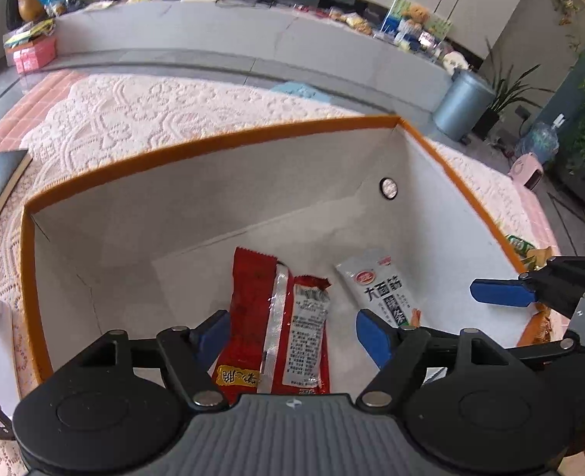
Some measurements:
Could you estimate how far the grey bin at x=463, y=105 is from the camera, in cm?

about 127.2 cm

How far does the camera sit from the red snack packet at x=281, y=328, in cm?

about 20.0 cm

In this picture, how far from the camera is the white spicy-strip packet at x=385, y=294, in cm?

about 25.1 cm

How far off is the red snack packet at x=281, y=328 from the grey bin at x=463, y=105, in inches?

about 65.3 in

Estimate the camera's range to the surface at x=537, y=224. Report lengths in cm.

about 45.6 cm

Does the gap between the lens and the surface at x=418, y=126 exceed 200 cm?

no

